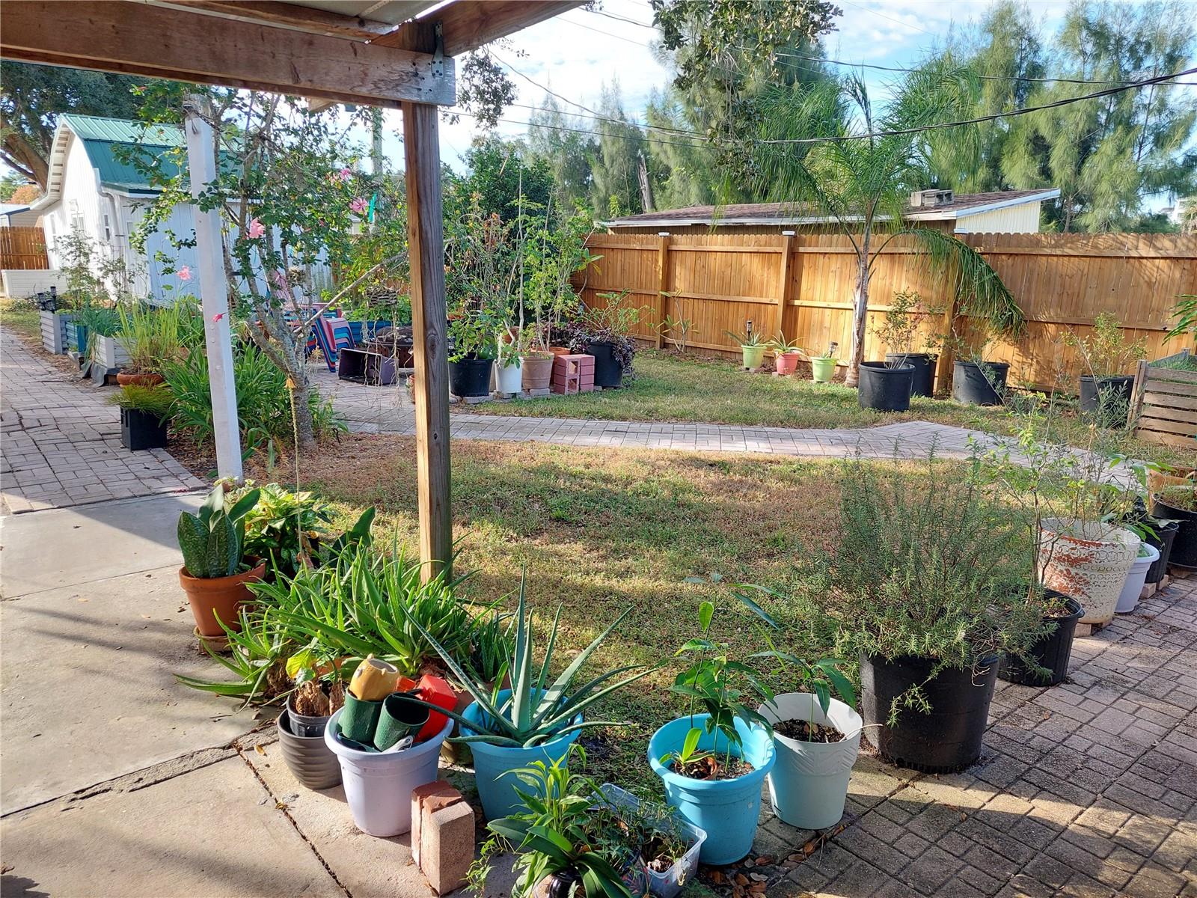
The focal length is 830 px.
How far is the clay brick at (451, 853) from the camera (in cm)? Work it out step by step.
Edges: (448, 806), (448, 893)
Real span ≈ 22.9 cm
Span in the image = 893 - 806 = 87 px
Distance from the camera = focal length · real span / span in the image = 830 · 22.9 / 87 = 218.5 cm
